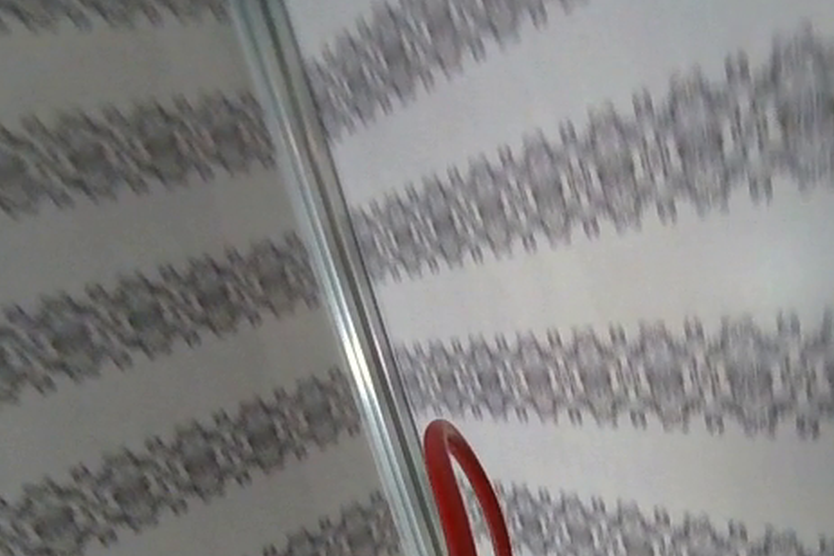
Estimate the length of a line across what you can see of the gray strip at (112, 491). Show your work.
Physical span ≈ 6.6 cm
Edge pixels: (99, 460), (130, 533)
Span in the image = √((130 − 99)² + (533 − 460)²) = 79 px
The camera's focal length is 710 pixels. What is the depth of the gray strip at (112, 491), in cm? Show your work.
Distance from the camera = focal length × physical span / span in the image = 710 × 6.6 / 79 = 59.3 cm
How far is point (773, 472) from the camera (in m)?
0.419
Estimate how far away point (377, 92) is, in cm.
58.5
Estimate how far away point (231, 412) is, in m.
0.635
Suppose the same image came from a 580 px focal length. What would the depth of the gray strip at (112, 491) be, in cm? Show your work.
Distance from the camera = focal length × physical span / span in the image = 580 × 6.6 / 79 = 48.5 cm
